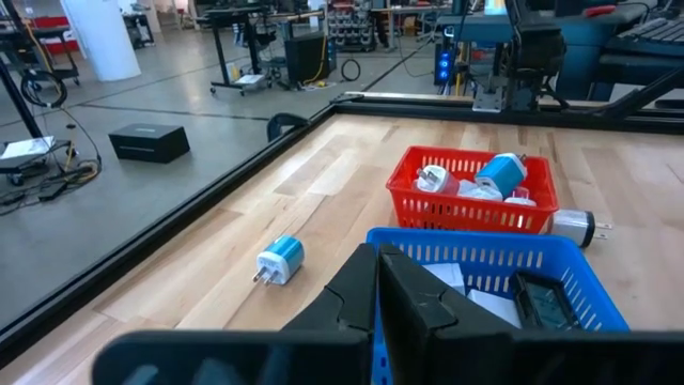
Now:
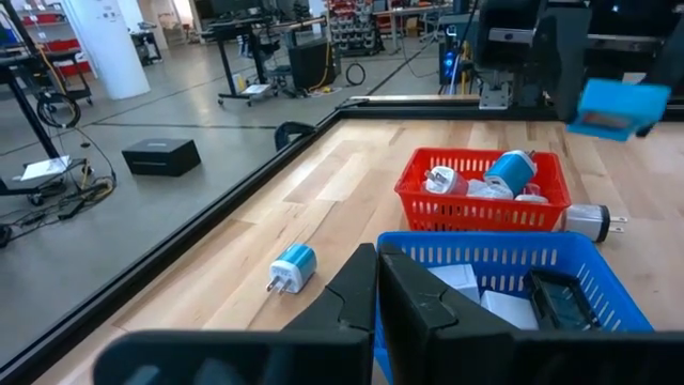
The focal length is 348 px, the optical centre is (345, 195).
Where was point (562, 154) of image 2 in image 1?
[552, 159]
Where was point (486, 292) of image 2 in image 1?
[472, 291]
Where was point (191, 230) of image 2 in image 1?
[178, 217]
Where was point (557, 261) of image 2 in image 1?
[542, 264]
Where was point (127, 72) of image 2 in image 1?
[118, 54]
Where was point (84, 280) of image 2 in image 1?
[64, 264]
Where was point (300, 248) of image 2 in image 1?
[289, 240]
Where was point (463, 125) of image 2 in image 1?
[456, 126]
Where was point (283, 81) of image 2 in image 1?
[278, 73]
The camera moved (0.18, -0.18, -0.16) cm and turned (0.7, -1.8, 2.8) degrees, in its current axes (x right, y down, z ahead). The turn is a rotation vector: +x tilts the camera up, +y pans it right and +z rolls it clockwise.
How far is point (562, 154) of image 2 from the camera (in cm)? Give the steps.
Same point in image 1: (552, 159)
Lens distortion: small
With the camera's turn undone = (552, 159) rotated by (-0.7, 1.8, -2.8) degrees = (565, 152)
Disparity in x = 565 - 562 = 3 px, too small to triangulate
Depth by eye: about 48.4 cm
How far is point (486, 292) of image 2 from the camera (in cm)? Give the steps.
Same point in image 1: (472, 291)
Lens distortion: small
With the camera's turn undone = (472, 291) rotated by (-0.7, 1.8, -2.8) degrees = (490, 290)
Disparity in x = 490 - 486 = 4 px, too small to triangulate
Depth by eye: about 24.3 cm
